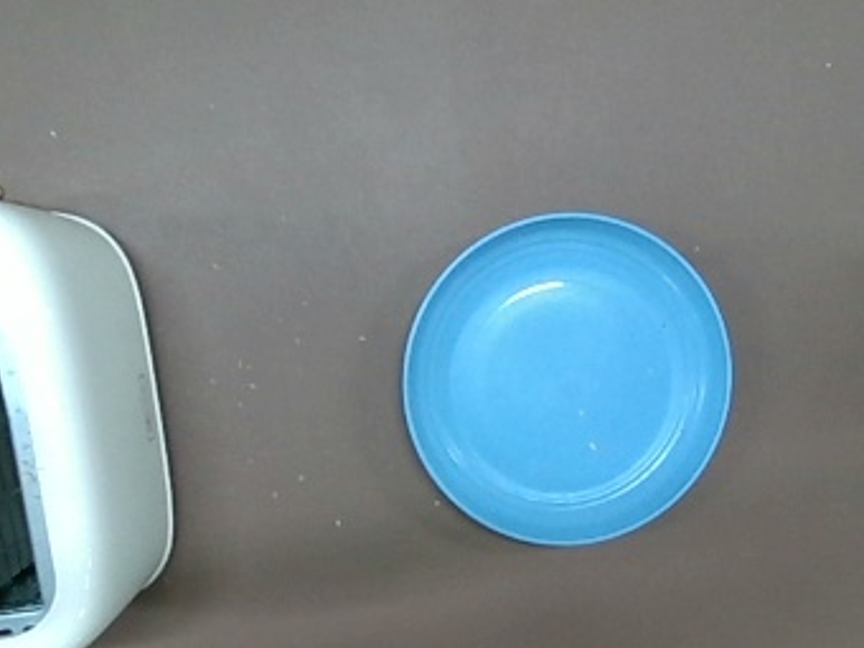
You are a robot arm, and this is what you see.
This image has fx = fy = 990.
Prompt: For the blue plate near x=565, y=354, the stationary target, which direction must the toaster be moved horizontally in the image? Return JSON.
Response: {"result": "right"}

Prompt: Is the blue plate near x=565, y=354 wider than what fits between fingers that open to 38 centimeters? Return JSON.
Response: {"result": false}

